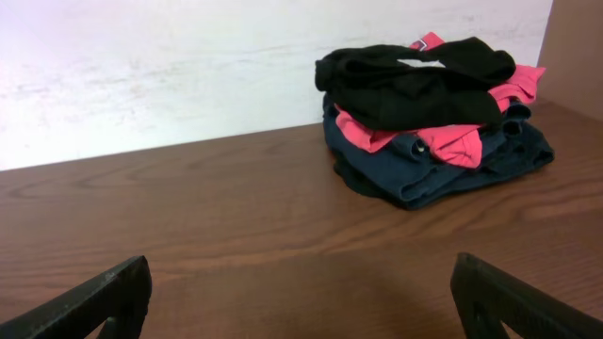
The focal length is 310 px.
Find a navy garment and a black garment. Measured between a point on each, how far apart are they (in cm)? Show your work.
Navy garment: pixel (397, 174), depth ≈ 34.7 cm
Black garment: pixel (399, 97), depth ≈ 33.9 cm
Offset across the image ≈ 8.6 cm
Depth offset = 34.7 - 33.9 = 0.8 cm
Straight-line distance = √(offset across the image² + depth offset²) = √(8.6² + 0.8²) = 8.6 cm
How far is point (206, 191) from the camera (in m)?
0.457
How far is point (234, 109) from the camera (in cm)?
59.5
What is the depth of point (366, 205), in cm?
38.7
